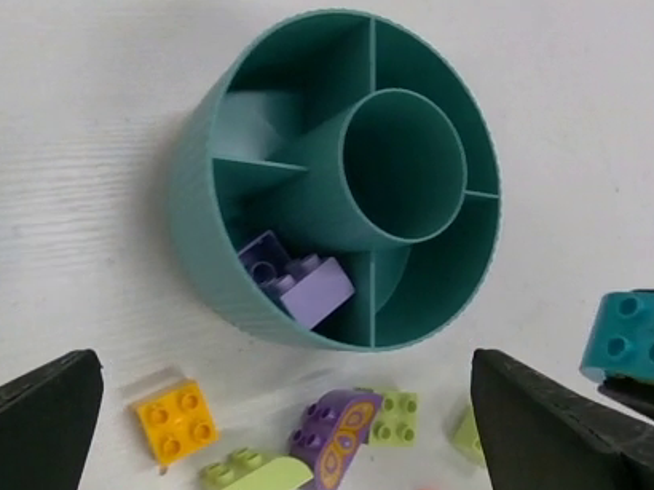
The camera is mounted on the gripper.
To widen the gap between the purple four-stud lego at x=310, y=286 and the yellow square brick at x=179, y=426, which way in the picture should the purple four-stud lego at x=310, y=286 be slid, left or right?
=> right
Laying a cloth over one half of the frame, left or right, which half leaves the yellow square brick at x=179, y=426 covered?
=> left
